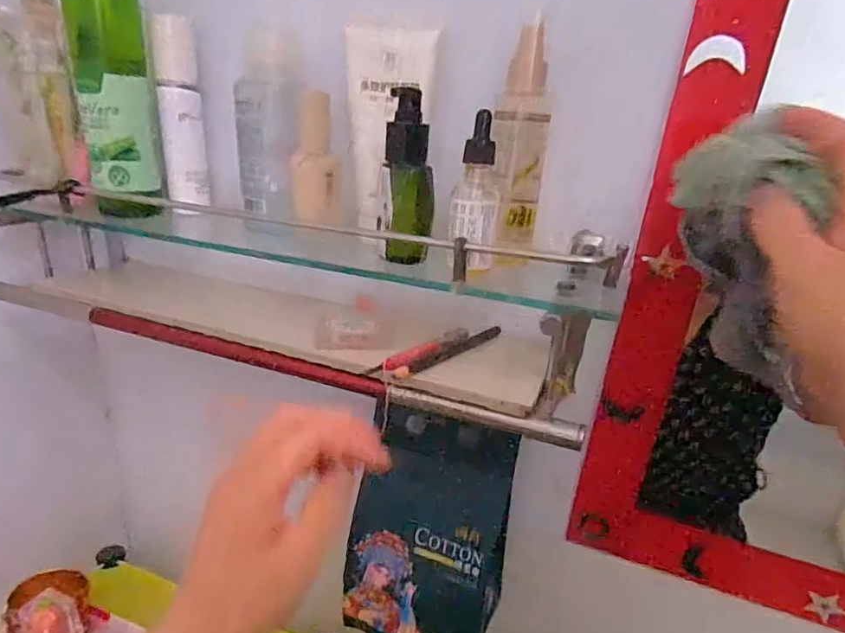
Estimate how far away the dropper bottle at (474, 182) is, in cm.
39.0
